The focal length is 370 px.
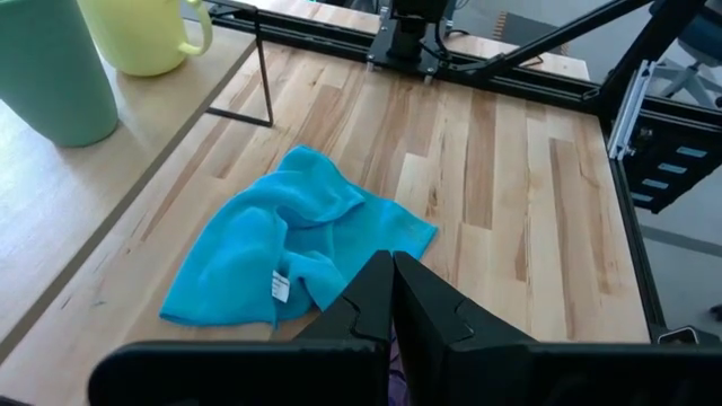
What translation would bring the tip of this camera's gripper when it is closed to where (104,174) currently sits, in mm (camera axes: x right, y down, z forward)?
(-219, -45, 182)

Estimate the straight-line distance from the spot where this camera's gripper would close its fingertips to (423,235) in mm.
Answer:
354

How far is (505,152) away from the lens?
567 mm

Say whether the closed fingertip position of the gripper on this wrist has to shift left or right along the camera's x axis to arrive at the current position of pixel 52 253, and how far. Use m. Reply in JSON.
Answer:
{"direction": "left", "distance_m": 0.224}

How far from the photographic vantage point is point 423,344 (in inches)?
2.79

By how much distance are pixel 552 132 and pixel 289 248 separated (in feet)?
1.57

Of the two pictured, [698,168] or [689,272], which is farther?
[689,272]

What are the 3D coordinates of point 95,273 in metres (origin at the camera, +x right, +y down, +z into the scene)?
(-0.289, 0.073, 0.390)

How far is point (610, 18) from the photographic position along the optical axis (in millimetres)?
523

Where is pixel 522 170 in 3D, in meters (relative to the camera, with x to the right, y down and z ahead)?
(0.240, -0.053, 0.547)

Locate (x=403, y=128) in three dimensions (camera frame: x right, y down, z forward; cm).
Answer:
(6.3, -12.3, 57.8)

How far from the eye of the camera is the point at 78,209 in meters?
0.27

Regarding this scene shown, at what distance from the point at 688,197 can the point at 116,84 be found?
7.751ft

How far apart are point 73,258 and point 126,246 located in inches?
6.98

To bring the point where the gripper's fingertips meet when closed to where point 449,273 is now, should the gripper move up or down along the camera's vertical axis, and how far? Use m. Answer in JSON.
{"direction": "down", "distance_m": 0.061}

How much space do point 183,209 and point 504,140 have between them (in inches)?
18.97

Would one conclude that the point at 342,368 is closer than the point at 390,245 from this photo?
Yes

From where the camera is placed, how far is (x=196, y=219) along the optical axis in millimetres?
442

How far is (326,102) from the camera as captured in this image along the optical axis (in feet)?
1.96

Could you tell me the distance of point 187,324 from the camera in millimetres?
366

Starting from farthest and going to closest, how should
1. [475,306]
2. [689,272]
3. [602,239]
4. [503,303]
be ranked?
[689,272] > [602,239] > [503,303] > [475,306]

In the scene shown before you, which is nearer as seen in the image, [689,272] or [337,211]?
[337,211]

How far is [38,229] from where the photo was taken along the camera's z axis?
25.7 centimetres

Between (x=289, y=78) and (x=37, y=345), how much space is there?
1.592 ft

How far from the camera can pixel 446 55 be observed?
65.3 centimetres

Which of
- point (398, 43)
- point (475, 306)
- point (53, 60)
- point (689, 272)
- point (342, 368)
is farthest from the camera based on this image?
point (689, 272)

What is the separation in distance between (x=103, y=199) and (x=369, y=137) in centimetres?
36.3
